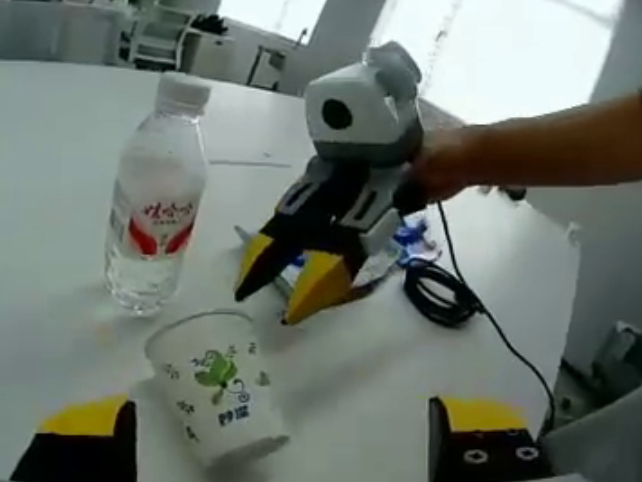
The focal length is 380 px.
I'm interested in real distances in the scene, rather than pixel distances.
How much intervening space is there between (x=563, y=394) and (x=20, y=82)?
280.9 centimetres

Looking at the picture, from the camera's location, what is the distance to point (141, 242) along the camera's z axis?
0.222 m

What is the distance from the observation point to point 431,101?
2598 millimetres

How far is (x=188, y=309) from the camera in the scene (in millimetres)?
291

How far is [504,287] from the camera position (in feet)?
2.063

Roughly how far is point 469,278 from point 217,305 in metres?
0.434

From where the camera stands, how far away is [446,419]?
97 mm

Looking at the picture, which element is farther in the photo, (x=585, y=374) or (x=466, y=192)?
(x=585, y=374)

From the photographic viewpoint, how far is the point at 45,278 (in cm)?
24.1

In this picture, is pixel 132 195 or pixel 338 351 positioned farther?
pixel 338 351

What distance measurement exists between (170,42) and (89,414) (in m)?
3.540

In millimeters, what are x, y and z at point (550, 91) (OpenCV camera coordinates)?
(1536, -960, 2022)

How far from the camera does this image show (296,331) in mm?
326

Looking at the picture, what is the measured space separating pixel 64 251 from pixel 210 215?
182 mm

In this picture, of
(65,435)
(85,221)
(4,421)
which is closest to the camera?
(65,435)

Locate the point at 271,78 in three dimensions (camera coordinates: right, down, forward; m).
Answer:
(-0.420, -1.448, 3.148)

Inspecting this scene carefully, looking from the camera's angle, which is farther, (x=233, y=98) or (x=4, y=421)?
(x=233, y=98)

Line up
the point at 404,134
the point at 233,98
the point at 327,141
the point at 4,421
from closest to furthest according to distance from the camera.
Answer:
the point at 4,421, the point at 404,134, the point at 327,141, the point at 233,98

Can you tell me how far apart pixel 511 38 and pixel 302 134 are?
2.157m

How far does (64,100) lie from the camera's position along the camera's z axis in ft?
1.769

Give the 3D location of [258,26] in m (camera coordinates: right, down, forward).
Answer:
(-0.635, -2.357, 3.652)

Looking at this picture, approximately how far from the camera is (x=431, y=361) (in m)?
0.368

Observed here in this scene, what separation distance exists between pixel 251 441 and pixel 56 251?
235 mm
